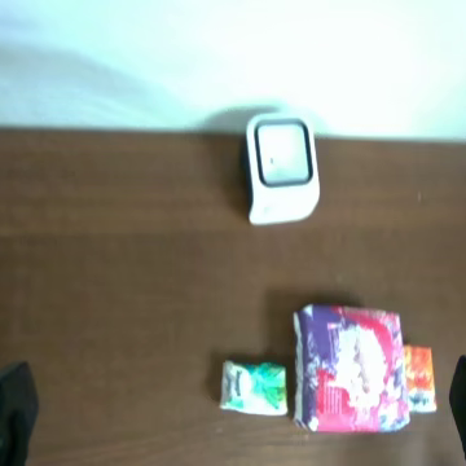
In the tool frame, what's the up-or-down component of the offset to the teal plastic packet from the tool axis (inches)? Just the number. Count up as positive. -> -11.4
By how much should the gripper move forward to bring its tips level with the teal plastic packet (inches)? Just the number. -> 10.4
